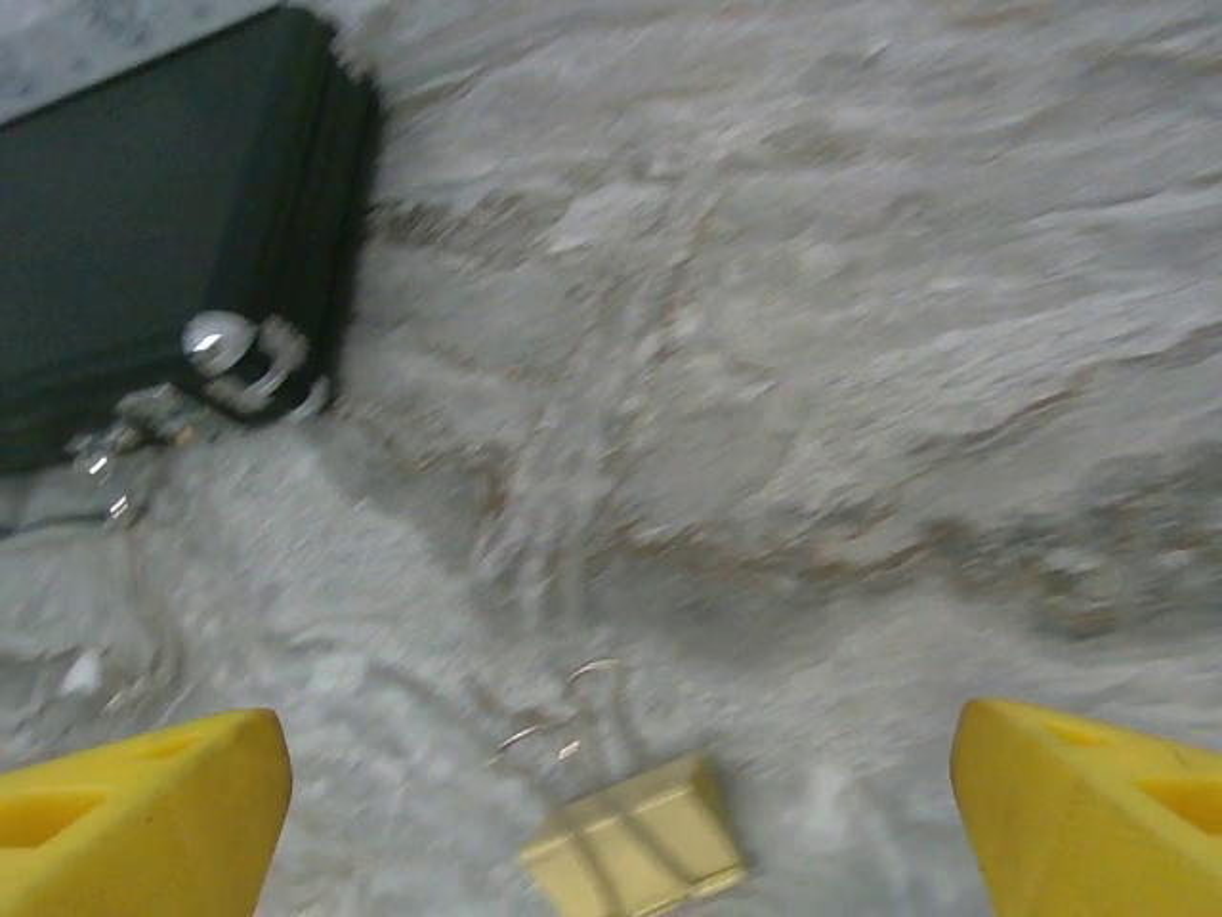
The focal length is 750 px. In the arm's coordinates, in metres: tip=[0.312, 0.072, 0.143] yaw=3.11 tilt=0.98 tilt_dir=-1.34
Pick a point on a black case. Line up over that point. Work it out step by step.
Black case: pixel (184, 195)
Spot straight below the gripper: (793, 800)
Gap right in the picture ≈ -0.212 m
Gap up in the picture ≈ 0.235 m
Picture right, in the arm's axes = (cos(yaw), sin(yaw)) = (cos(3.11), sin(3.11)) = (-1.000, 0.032)
Picture up, in the arm's axes = (-sin(yaw), cos(yaw)) = (-0.032, -1.000)
Move = gap right * picture right + gap up * picture up = -0.212 * (-1.000, 0.032) + 0.235 * (-0.032, -1.000) = (0.204, -0.242) m
Target = tip + move = (0.312, 0.072) + (0.204, -0.242) = (0.516, -0.170) m
Distance to move = sqrt(0.204^2 + (-0.242)^2) = 0.317 m
Lined up before moving (within 0.02 m)? 0.317 >= 0.02, so no
